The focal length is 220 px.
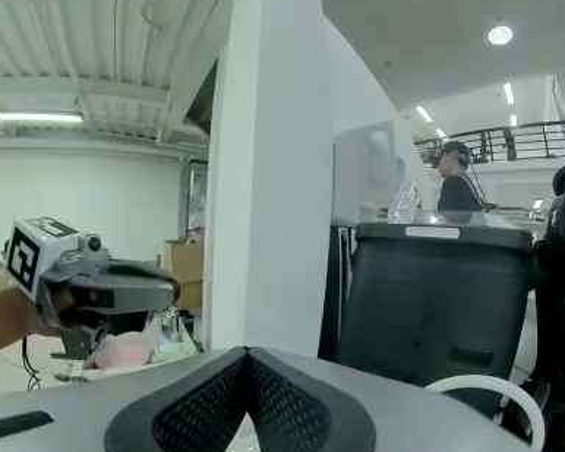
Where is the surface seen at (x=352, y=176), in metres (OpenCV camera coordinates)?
(0.628, -0.446, 1.971)

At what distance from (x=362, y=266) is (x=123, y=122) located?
319.1cm

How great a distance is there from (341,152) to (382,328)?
1639 millimetres

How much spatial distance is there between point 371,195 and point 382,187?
0.751ft

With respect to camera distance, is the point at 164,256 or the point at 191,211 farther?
the point at 191,211

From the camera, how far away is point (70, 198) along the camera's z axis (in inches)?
88.87

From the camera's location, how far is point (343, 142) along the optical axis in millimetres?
1924

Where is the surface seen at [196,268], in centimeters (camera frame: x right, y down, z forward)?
(-57.1, 28.6, 139.4)

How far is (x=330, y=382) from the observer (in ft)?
0.233

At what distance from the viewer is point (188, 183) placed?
2.111 meters

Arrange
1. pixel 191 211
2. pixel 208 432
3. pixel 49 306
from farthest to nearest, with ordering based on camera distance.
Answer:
1. pixel 191 211
2. pixel 49 306
3. pixel 208 432

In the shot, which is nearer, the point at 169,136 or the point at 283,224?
the point at 283,224

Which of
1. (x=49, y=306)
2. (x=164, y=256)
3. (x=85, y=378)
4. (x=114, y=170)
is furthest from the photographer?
(x=114, y=170)

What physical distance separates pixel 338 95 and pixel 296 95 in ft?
5.932

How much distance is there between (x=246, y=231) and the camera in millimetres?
435

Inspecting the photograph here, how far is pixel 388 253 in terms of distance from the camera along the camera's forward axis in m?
0.629

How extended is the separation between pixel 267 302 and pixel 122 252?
10.591ft

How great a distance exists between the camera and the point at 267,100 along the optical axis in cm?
44.8

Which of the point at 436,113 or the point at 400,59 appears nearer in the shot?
the point at 400,59

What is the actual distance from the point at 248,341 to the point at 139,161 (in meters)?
3.483

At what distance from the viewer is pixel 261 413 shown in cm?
8.5

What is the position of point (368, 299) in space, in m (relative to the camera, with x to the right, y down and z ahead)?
(0.269, 0.223, 0.658)

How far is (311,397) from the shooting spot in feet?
0.208
